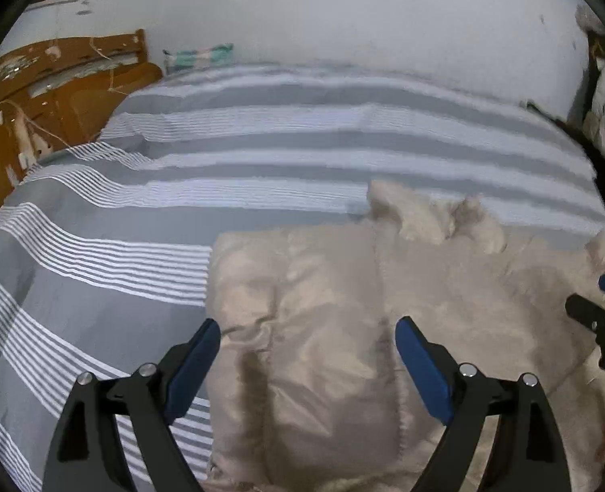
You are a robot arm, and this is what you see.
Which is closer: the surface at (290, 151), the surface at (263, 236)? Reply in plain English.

The surface at (263, 236) is closer.

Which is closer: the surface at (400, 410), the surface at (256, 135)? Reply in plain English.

The surface at (400, 410) is closer.

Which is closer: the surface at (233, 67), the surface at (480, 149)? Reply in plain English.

The surface at (480, 149) is closer.

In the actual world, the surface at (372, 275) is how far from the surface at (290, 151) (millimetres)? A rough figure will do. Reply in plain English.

About 450 mm.

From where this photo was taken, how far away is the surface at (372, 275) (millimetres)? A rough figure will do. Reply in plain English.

Approximately 158 mm.

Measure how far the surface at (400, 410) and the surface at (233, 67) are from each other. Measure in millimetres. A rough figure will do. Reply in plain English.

That's roughly 1054 mm.

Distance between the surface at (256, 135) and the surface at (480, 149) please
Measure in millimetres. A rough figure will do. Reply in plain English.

That's roughly 639 mm.

